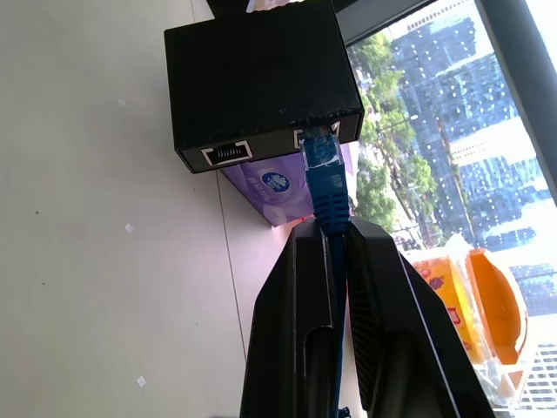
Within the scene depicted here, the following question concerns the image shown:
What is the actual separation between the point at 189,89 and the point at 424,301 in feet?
0.285

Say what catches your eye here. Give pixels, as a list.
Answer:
- blue Ethernet cable [328,191]

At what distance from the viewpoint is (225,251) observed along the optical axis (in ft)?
1.024

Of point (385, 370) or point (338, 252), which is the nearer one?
point (385, 370)

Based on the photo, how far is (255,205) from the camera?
14.67 inches

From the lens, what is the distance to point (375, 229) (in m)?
0.083

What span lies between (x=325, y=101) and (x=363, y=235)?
1.72 inches

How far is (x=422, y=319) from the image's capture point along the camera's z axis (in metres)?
0.059

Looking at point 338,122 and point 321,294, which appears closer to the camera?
point 321,294

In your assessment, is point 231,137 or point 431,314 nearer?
point 431,314

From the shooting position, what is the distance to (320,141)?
0.096 m

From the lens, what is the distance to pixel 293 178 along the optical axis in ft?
1.134

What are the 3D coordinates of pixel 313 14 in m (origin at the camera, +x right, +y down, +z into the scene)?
(0.013, -0.063, 0.110)

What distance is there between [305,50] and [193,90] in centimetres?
3.7

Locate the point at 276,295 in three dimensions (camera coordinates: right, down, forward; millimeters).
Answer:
(1, 17, 68)

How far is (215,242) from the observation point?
11.93 inches

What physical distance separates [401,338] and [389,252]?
19 mm

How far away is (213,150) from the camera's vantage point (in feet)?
0.337
